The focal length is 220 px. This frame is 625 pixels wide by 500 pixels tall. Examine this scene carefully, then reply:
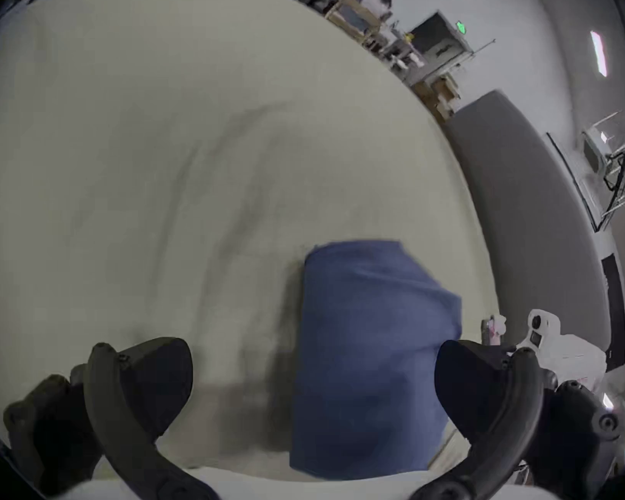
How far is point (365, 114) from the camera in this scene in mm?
359

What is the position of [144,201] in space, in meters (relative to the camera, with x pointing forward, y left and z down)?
(0.118, 0.115, -0.031)

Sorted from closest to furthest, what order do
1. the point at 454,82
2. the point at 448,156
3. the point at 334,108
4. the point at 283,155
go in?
the point at 283,155 → the point at 334,108 → the point at 448,156 → the point at 454,82

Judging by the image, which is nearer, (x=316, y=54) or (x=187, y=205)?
(x=187, y=205)

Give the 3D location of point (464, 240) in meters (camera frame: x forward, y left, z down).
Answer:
(0.516, -0.426, -0.021)

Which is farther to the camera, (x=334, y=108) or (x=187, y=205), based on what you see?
(x=334, y=108)

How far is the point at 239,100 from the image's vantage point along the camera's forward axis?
7.41 inches

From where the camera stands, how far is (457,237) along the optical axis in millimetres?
471

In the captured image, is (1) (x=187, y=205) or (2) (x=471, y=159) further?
(2) (x=471, y=159)

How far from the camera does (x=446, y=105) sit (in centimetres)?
394.0

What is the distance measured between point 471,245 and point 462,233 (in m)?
0.085

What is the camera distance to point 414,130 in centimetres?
55.5

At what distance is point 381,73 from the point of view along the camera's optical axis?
25.67 inches

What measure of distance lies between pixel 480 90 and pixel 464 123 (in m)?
6.458

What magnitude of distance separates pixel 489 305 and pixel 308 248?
0.723 m

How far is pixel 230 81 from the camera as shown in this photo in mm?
188

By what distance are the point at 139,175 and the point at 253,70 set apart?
0.210 meters

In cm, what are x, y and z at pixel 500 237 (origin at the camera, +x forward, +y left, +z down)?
(71.0, -80.7, -3.9)

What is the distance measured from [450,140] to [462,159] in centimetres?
17.4

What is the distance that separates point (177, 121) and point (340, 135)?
21.2 cm

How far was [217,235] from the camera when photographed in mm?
146

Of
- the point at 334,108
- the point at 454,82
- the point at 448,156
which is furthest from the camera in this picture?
the point at 454,82

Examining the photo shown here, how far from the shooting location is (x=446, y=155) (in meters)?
0.764
